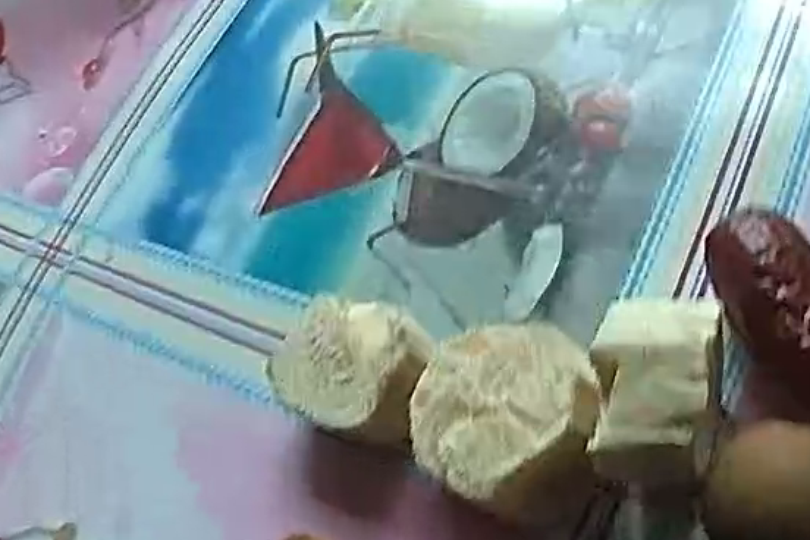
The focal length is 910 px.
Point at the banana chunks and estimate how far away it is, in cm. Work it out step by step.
Location: (504, 420)
Opposite edges: (504, 325), (504, 520)
Size in the image = 520 - 325 = 195 px
Actual size: about 2.8 cm
Depth = focal length * actual size / size in the image = 910 * 2.8 / 195 = 13.1 cm
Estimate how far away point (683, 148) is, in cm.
15.4
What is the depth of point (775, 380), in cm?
12.2
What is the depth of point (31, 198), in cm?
22.3
